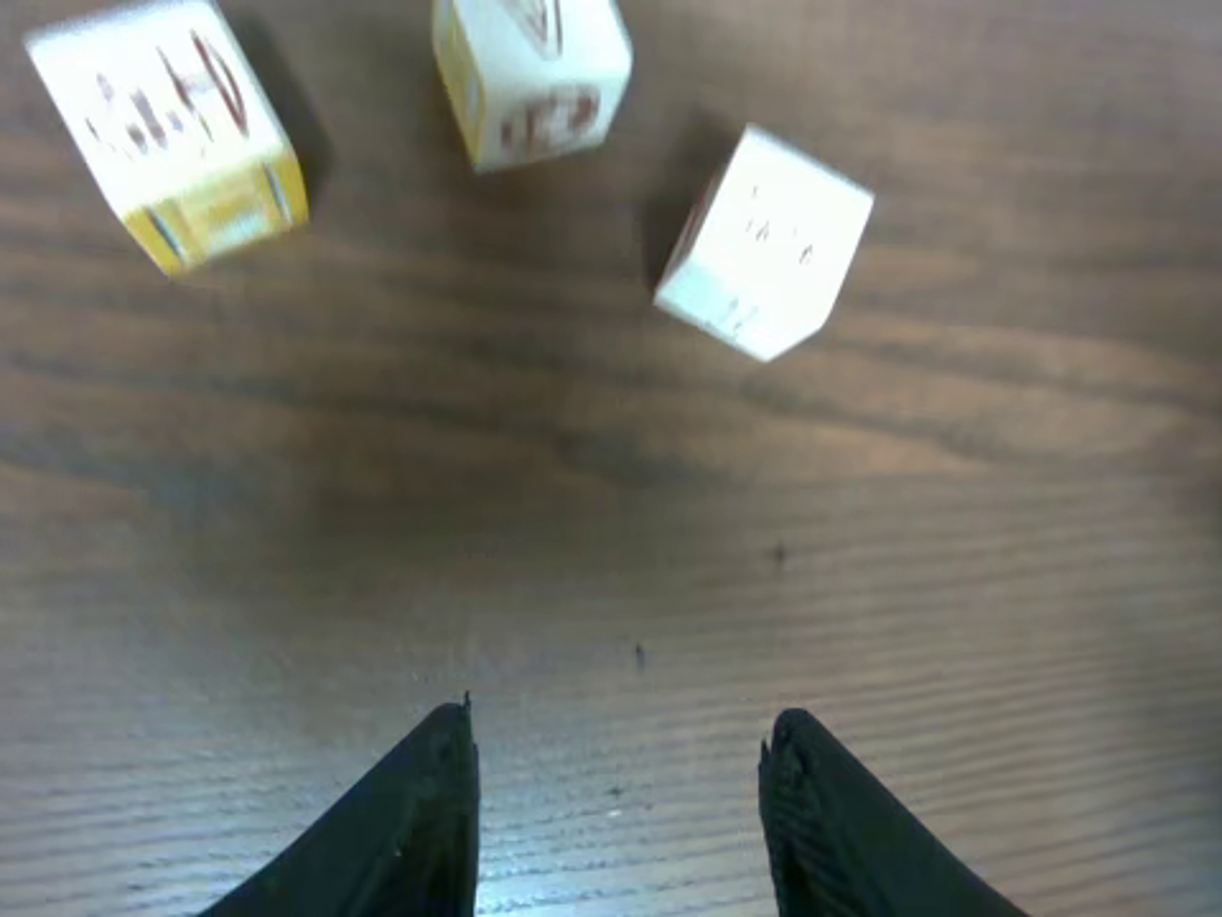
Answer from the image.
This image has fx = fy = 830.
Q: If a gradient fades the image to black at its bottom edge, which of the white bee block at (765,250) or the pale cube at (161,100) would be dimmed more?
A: the white bee block
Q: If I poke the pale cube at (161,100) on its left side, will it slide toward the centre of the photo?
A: yes
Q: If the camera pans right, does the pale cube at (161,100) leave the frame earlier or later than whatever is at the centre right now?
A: earlier
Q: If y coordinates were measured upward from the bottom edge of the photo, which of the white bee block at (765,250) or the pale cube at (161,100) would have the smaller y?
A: the white bee block
